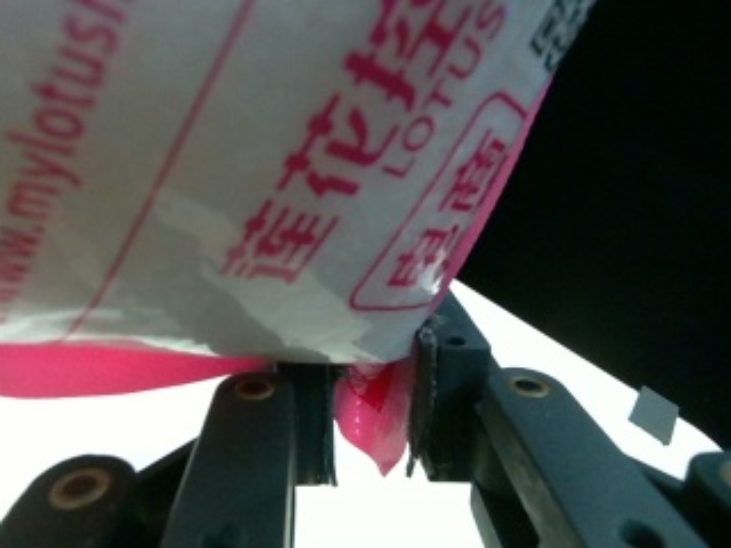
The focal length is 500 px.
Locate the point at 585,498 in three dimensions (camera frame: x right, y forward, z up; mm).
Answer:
(23, 54, -24)

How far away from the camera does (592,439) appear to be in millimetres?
64

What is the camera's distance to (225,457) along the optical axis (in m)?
0.056

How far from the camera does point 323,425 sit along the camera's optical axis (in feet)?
0.260

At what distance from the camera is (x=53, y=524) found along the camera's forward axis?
48mm

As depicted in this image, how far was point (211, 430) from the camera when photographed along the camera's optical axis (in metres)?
0.061

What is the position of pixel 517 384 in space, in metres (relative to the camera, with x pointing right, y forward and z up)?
(0.022, 0.076, -0.016)

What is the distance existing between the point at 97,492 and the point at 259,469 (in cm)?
1.9

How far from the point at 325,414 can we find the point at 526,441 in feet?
0.100

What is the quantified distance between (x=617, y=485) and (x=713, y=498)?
0.011 m

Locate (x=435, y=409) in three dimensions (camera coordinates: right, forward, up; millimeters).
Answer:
(11, 79, -21)

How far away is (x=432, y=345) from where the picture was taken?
0.250 ft

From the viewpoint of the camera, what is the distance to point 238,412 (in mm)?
65

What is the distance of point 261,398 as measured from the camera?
68 millimetres

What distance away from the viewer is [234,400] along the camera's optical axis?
6.7 cm
